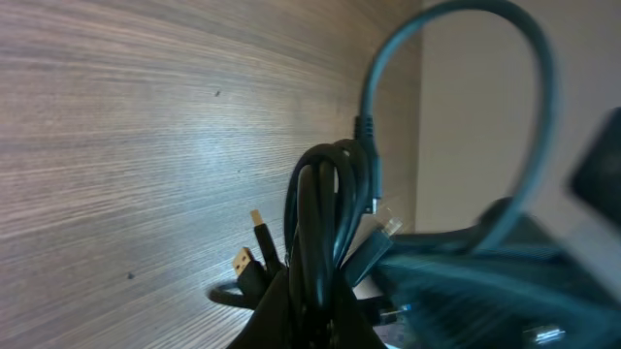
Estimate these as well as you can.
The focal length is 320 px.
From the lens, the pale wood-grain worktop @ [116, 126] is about 9.5 inches away.
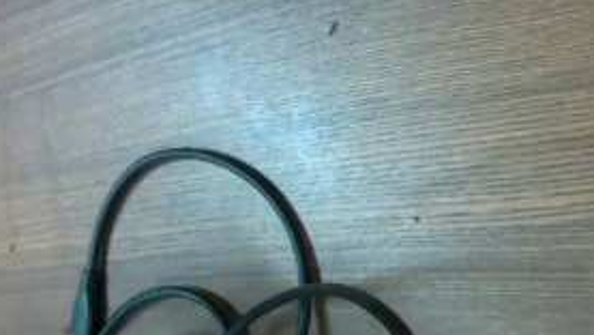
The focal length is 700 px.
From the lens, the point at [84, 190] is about 16.6 inches away.
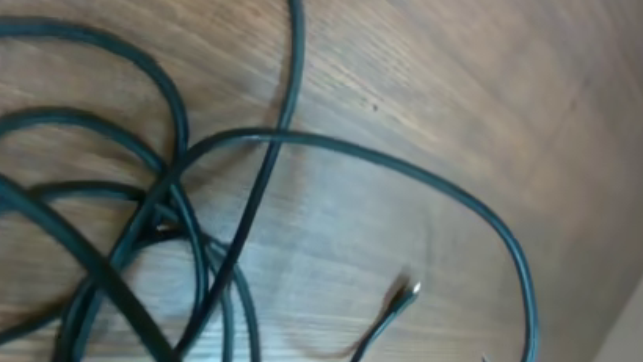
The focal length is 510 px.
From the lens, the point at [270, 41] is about 8.6 inches away.
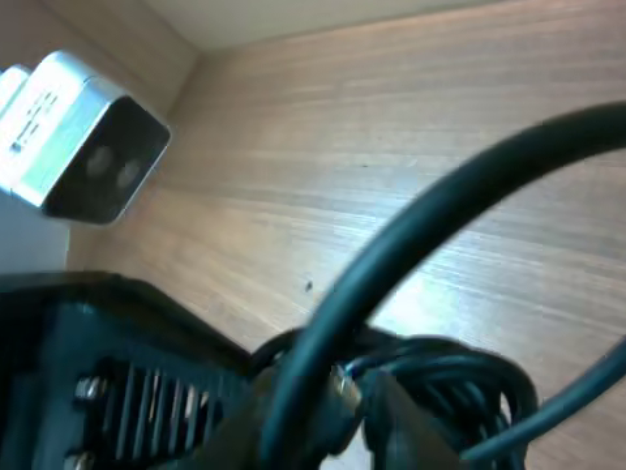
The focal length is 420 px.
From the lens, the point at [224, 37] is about 28.4 inches away.
